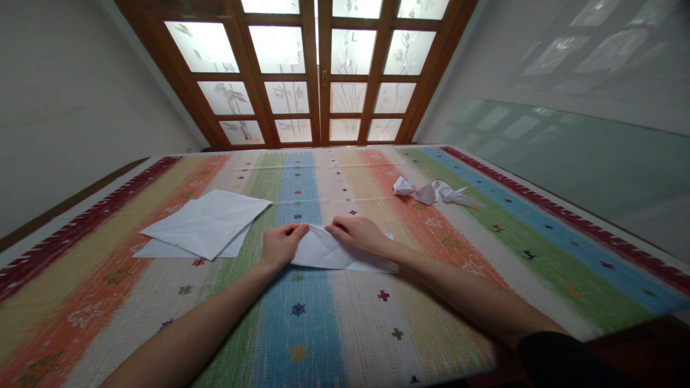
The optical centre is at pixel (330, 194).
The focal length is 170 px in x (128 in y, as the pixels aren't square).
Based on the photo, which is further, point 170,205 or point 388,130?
point 388,130

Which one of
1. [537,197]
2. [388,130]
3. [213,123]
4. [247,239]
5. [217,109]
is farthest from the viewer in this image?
[388,130]

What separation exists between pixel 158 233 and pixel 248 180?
11.17 inches

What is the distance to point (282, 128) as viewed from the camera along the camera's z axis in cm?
199.5

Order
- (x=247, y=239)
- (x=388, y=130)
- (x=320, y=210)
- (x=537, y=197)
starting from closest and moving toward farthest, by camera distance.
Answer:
1. (x=247, y=239)
2. (x=320, y=210)
3. (x=537, y=197)
4. (x=388, y=130)

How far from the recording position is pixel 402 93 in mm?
1775

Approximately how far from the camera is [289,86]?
163.6 cm

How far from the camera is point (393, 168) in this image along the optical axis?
65.1 cm

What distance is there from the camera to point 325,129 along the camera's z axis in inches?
82.26

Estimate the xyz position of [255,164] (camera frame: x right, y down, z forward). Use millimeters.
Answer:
(-296, -158, 659)

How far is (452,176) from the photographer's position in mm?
613

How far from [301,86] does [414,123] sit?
141.6cm

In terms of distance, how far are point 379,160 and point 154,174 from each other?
855mm

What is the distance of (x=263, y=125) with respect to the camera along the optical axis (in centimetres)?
192.1

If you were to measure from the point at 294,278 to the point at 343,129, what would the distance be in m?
2.244

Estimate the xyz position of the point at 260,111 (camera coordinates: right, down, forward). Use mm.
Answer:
(-737, -1175, 1765)

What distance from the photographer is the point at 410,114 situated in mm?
1971

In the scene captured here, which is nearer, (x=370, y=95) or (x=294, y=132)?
(x=370, y=95)

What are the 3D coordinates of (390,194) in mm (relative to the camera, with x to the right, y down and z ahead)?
(185, -1, 518)

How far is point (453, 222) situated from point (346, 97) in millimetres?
1992

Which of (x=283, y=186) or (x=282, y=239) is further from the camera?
(x=283, y=186)

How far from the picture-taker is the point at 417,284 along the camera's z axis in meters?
0.301

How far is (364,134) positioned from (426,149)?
5.092ft
